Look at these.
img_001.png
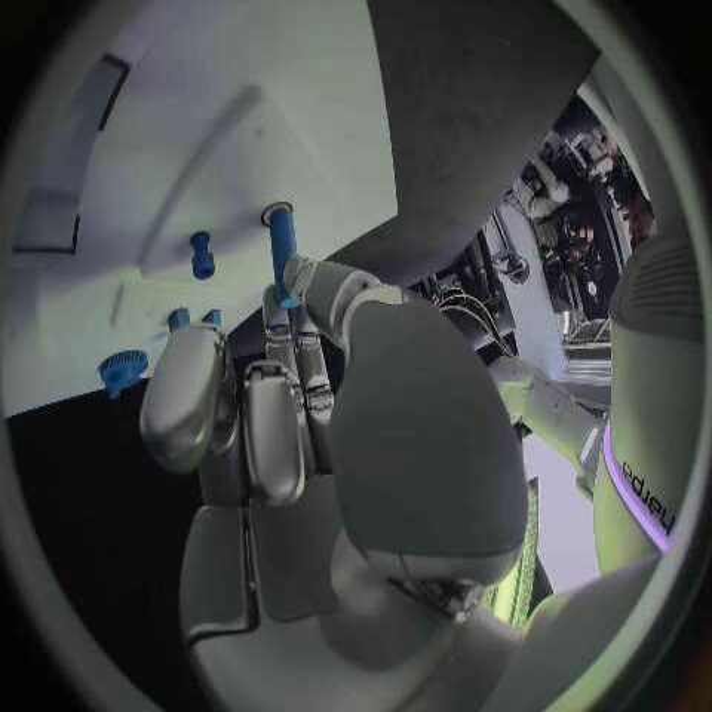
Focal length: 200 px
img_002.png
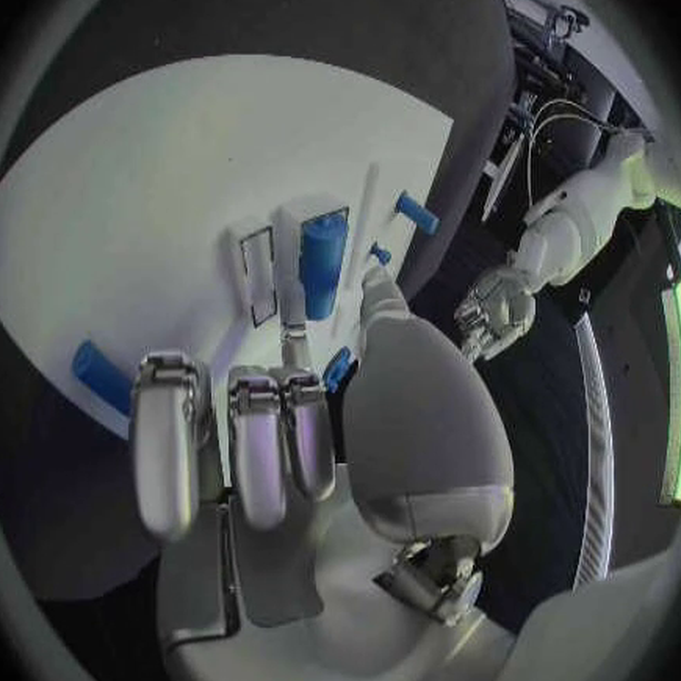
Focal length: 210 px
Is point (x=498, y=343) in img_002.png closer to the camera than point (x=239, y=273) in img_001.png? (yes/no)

No

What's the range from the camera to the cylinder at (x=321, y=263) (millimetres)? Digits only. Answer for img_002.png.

125

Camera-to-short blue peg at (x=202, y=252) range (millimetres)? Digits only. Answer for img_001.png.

91

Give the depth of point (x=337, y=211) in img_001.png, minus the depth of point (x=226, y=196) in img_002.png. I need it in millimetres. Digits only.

65

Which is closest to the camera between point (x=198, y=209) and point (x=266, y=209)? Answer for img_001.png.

point (x=198, y=209)

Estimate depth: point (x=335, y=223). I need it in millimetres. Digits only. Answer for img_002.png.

121

